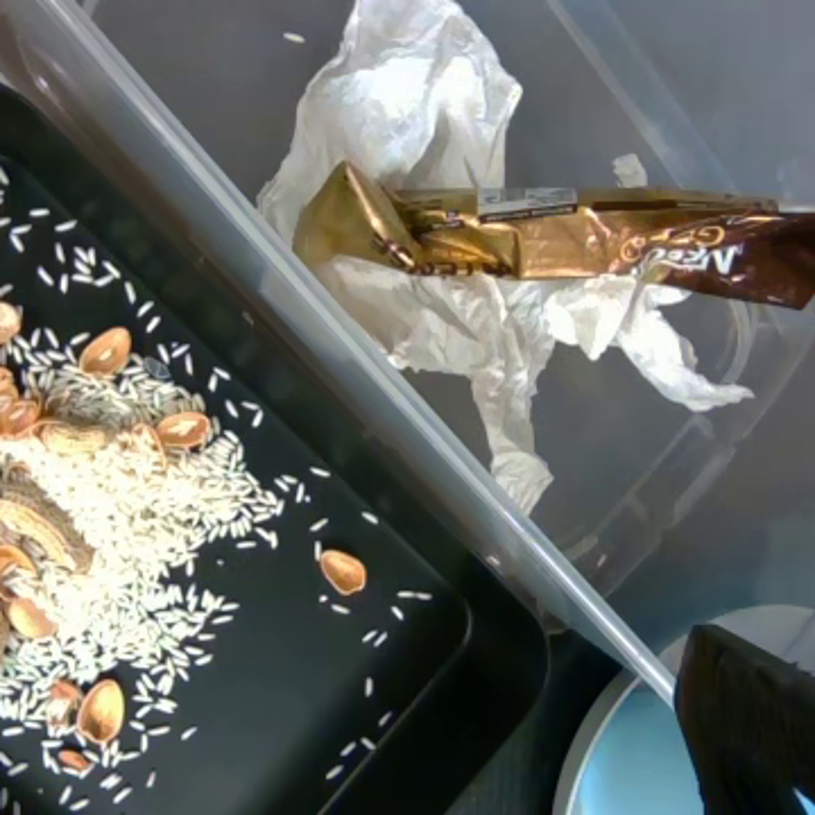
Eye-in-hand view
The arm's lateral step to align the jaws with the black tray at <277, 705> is 1.8 cm left.
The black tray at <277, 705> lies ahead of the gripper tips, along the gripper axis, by 12.4 cm.
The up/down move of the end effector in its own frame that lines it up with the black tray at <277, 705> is 14.5 cm down.
